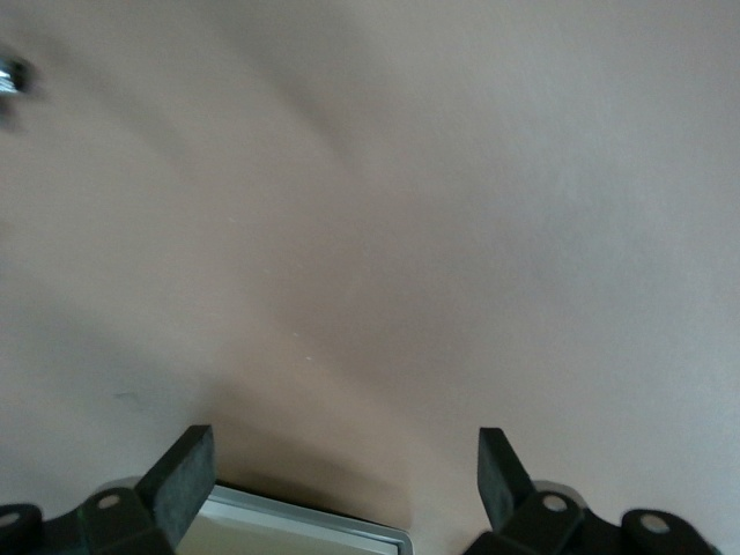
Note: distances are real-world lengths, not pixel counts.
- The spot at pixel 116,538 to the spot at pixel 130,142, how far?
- 23.4 cm.
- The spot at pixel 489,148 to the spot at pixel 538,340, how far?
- 15.6 cm.
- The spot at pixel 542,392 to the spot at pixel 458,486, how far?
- 15.4 cm.
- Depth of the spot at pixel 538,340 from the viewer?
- 33.5 cm.
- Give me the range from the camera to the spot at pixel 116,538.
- 8.8 cm.
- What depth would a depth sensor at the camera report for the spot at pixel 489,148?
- 25.3 cm.
